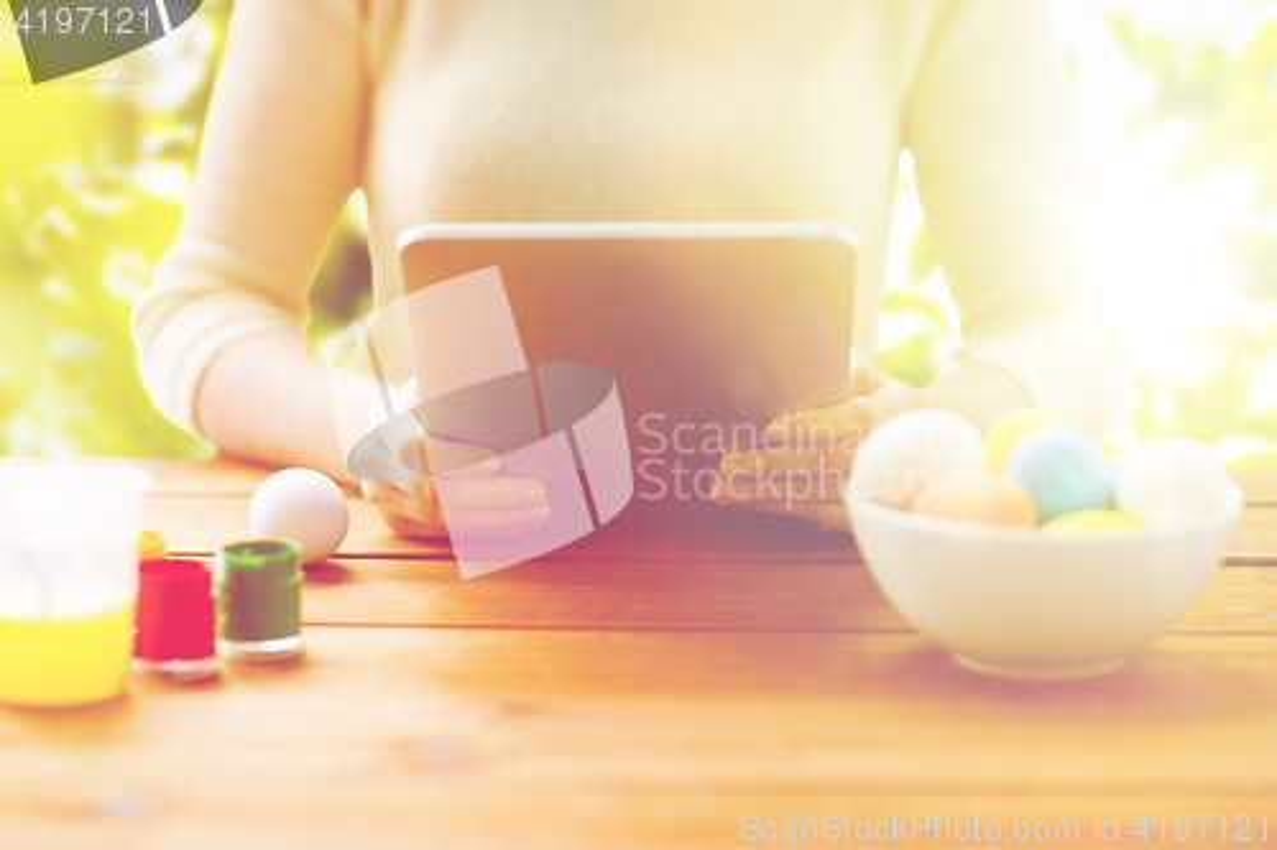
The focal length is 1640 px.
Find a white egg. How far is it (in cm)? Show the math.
Pixel: (913, 455)
Edge pixels: (851, 483), (976, 430)
Size in the image = sqrt((976 - 851)^2 + (483 - 430)^2) = 136 px
True size ≈ 6.1 cm
Distance = focal length * true size / size in the image = 1640 * 6.1 / 136 = 73.6 cm
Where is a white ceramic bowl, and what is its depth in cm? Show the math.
Pixel: (1038, 588)
Edge pixels: (874, 578), (1201, 588)
Size in the image = sqrt((1201 - 874)^2 + (588 - 578)^2) = 327 px
True size ≈ 13.3 cm
Distance = focal length * true size / size in the image = 1640 * 13.3 / 327 = 66.7 cm
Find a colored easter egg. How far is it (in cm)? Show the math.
Pixel: (979, 499)
Edge pixels: (918, 499), (1035, 506)
Size in the image = sqrt((1035 - 918)^2 + (506 - 499)^2) = 117 px
True size ≈ 4.9 cm
Distance = focal length * true size / size in the image = 1640 * 4.9 / 117 = 68.7 cm
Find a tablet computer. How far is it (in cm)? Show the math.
Pixel: (665, 335)
Edge pixels: (404, 279), (844, 371)
Size in the image = sqrt((844 - 404)^2 + (371 - 279)^2) = 450 px
True size ≈ 22.7 cm
Distance = focal length * true size / size in the image = 1640 * 22.7 / 450 = 82.7 cm
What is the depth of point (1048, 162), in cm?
123.0
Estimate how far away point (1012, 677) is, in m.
0.706
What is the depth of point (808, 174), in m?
1.220
